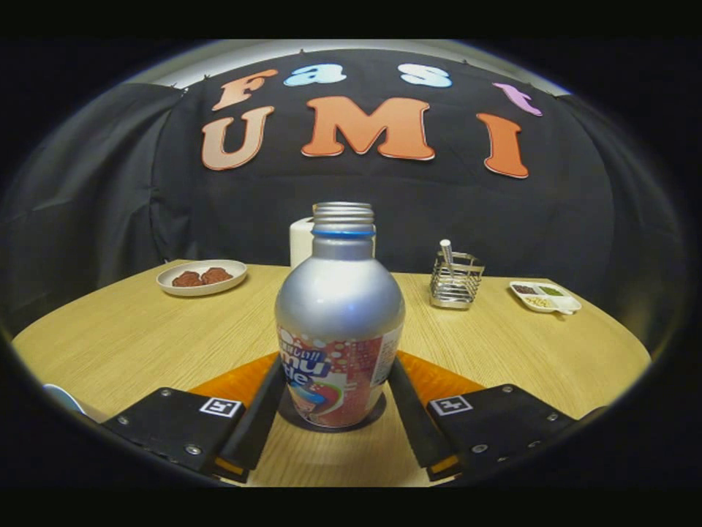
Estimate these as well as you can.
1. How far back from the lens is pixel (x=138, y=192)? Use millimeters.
561 mm
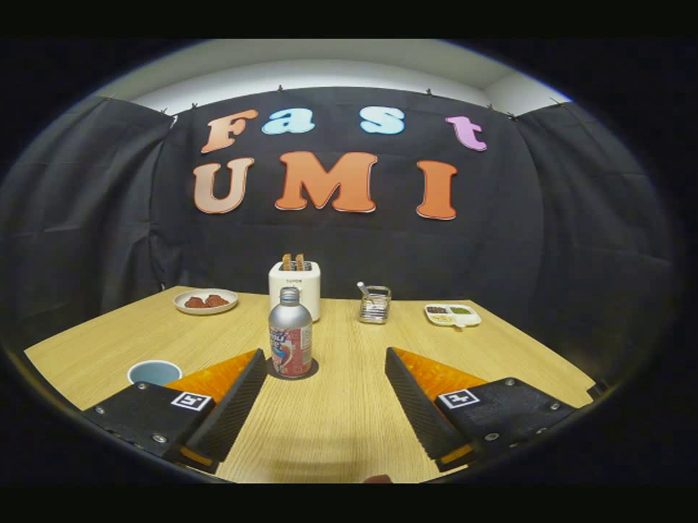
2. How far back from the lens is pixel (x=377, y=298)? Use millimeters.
641 mm
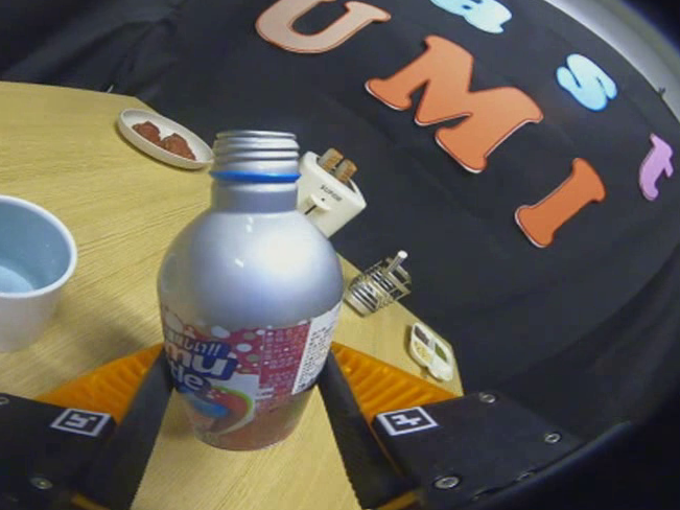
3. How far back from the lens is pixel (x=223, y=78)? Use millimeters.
733 mm
